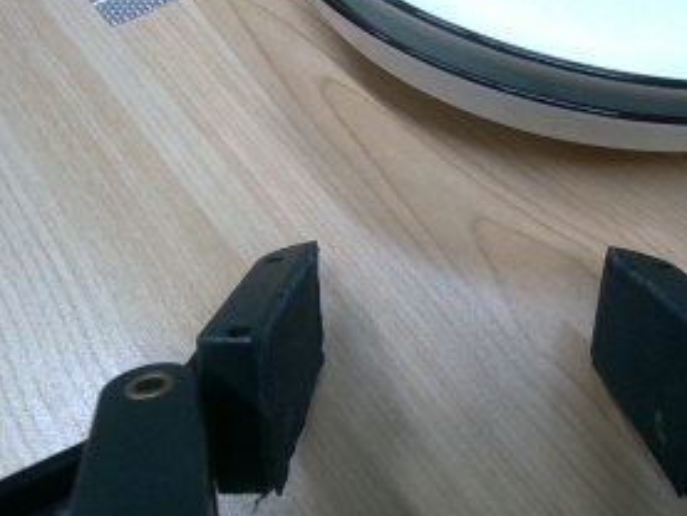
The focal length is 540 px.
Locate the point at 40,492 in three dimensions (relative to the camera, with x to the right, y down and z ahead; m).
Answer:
(-0.035, 0.027, 0.066)

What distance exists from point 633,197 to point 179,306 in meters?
0.10

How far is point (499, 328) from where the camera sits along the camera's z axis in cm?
10.7

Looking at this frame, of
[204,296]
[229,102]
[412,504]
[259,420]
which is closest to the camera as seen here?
[259,420]

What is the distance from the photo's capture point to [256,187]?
0.430 feet

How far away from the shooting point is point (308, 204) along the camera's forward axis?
127mm

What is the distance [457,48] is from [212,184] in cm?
6.6

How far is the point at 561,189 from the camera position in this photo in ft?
0.41

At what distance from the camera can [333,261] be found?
11.9 cm

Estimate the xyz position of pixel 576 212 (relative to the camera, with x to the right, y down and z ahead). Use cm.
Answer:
(5.4, -1.1, 12.0)

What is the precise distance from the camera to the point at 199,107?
14.6 centimetres

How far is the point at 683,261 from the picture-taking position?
111 mm

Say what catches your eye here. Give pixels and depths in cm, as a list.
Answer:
- large plate (626, 85): 8.6 cm

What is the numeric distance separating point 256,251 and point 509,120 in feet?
0.20

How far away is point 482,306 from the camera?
11.0 cm

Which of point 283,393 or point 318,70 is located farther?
point 318,70

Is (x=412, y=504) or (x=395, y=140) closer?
(x=412, y=504)

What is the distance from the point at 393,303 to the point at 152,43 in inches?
4.22
